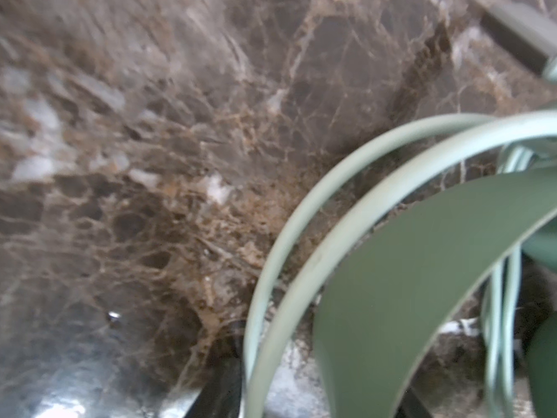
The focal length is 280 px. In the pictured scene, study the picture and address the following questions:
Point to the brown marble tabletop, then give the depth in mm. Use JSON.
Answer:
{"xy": [103, 182], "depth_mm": 82}

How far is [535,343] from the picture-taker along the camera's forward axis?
135 millimetres

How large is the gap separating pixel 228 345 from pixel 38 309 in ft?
0.174

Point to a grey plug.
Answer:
(532, 38)

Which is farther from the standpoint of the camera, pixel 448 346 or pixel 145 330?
pixel 448 346

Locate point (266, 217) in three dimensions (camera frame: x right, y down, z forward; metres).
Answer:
(-0.003, 0.003, 0.096)

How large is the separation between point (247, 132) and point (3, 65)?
0.191ft

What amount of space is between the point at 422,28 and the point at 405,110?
2.9 centimetres

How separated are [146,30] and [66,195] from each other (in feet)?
0.152

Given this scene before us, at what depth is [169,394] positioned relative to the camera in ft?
0.309

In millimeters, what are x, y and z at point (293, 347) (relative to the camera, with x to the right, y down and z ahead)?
(6, 49, 105)

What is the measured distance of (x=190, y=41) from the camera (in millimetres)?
84

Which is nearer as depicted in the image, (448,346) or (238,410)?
(238,410)

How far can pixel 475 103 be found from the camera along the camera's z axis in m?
0.116

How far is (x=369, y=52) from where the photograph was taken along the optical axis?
9.9 cm

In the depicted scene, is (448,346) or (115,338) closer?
(115,338)

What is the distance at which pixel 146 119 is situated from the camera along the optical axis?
0.083m

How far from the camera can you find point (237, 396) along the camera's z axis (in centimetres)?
8.5

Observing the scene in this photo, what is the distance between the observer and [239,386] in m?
0.088
